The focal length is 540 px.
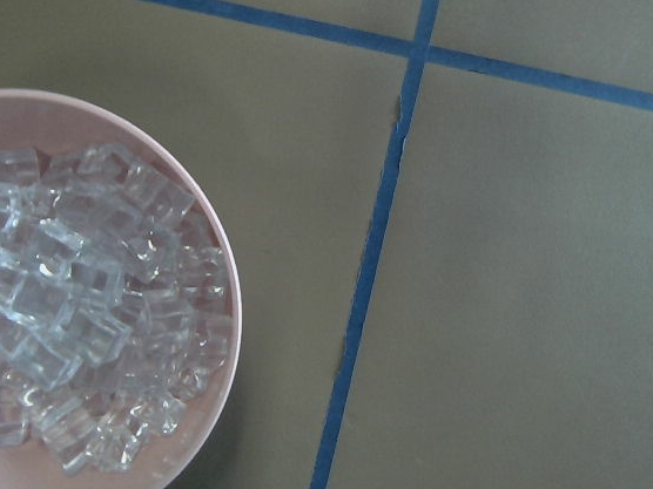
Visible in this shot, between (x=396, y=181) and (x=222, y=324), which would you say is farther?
(x=396, y=181)

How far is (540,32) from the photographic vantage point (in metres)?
0.325

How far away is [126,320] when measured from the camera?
0.284m

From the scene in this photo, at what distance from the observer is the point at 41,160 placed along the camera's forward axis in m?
0.296

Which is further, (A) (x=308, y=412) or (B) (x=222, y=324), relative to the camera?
(A) (x=308, y=412)

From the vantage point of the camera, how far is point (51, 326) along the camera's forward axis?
28.1cm

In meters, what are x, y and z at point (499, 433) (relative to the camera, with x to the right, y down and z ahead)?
(0.106, 0.116, 0.332)

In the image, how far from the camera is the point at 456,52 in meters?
0.326

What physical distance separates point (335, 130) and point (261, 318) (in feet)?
0.406

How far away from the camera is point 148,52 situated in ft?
1.092

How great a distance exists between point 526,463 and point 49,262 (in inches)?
11.72

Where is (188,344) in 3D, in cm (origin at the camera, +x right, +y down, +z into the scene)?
(-7.1, 5.1, 28.1)

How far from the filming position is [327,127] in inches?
13.00

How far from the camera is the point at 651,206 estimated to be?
12.81 inches

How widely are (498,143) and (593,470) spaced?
0.209 meters

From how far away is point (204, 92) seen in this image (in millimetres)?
332

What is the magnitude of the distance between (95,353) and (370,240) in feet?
0.543

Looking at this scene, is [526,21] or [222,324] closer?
[222,324]

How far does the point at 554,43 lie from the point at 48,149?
29.7 centimetres

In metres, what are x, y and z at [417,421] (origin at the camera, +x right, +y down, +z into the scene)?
(0.056, 0.109, 0.334)

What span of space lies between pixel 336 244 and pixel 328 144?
0.200 ft
